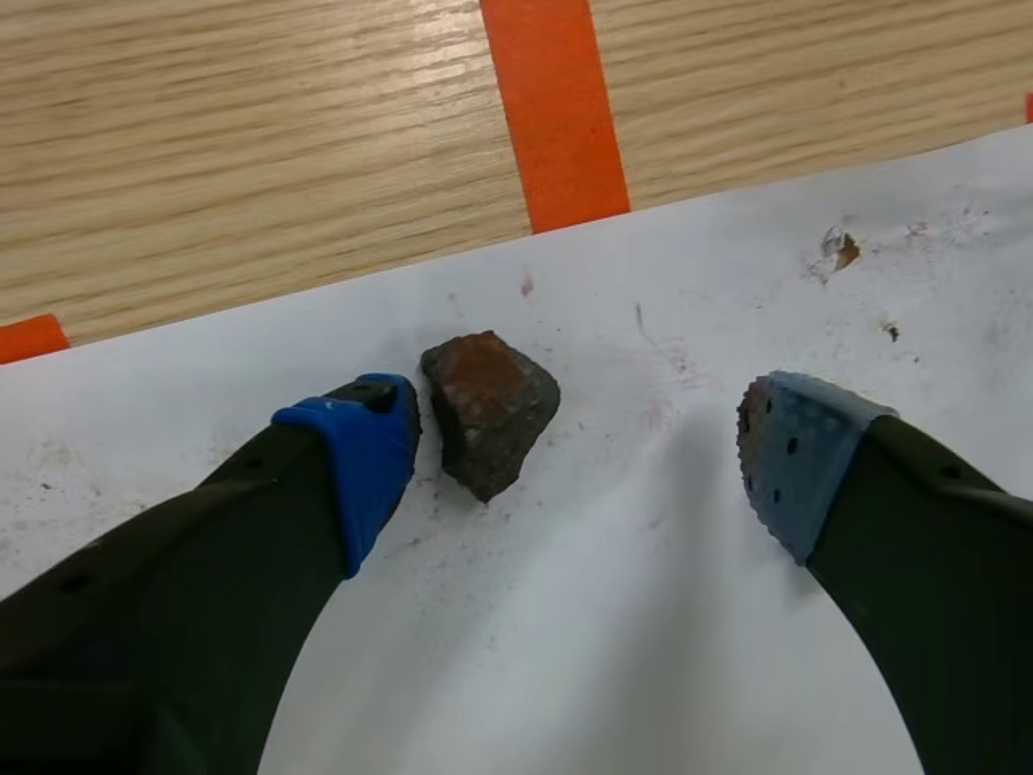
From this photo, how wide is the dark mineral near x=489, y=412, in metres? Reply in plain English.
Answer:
A grasp on the dark mineral near x=489, y=412 requires a jaw opening of about 0.024 m.
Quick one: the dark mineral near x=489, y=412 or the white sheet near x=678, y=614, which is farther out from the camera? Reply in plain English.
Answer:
From the camera's viewpoint, the farther of the white sheet near x=678, y=614 and the dark mineral near x=489, y=412 is the white sheet.
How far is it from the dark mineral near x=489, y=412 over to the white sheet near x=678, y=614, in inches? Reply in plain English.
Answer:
From the dark mineral near x=489, y=412 to the white sheet near x=678, y=614 it is 2.6 in.
